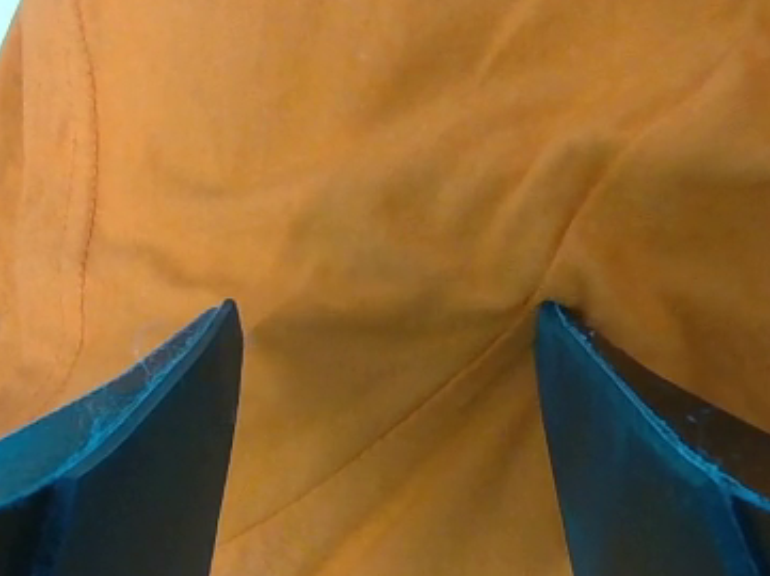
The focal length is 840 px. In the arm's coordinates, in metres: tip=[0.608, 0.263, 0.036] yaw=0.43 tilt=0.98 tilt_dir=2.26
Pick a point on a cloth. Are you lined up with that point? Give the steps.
Cloth: pixel (438, 18)
Where the gripper would land if lowered straight down: (409, 325)
Gap right in the image ≈ 0.007 m
Gap up in the image ≈ 0.057 m
Image right, in the arm's axes = (cos(yaw), sin(yaw)) = (cos(0.43), sin(0.43)) = (0.909, 0.417)
Image up, in the arm's axes = (-sin(yaw), cos(yaw)) = (-0.417, 0.909)
Move = gap right × image right + gap up × image up = 0.007 × (0.909, 0.417) + 0.057 × (-0.417, 0.909) = (-0.017, 0.055) m
Target = tip + move = (0.608, 0.263) + (-0.017, 0.055) = (0.591, 0.318) m
Distance to move = √((-0.017)² + 0.055²) = 0.058 m
Lined up (within 0.02 m)? 0.058 ≥ 0.02, so no
